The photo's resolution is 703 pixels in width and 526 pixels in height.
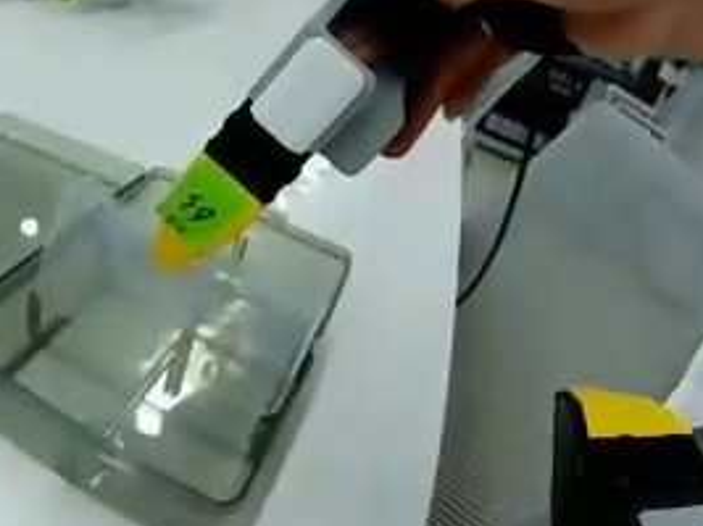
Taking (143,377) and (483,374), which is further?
(483,374)

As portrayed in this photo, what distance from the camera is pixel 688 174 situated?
0.306 meters

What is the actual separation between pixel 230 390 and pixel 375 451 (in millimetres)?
73

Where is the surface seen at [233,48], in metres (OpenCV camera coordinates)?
(-0.143, -0.265, 0.639)

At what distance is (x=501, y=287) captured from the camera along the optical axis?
376 mm

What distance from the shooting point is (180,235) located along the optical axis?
0.562 ft

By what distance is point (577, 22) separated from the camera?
0.167 m

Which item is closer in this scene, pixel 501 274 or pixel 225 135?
pixel 225 135

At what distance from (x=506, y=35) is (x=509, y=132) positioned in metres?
2.998

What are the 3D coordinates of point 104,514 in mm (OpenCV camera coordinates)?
(-83, 96, 173)

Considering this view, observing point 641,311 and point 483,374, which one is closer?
point 641,311

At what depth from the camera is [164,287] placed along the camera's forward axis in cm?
27.7

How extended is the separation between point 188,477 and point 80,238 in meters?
0.117

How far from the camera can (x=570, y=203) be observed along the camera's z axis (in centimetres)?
37.7

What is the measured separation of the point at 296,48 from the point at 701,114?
8.840ft

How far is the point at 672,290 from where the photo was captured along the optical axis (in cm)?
26.3

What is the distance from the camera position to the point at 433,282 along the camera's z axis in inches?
15.01

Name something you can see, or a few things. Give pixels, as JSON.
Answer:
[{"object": "box", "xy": [256, 437]}]
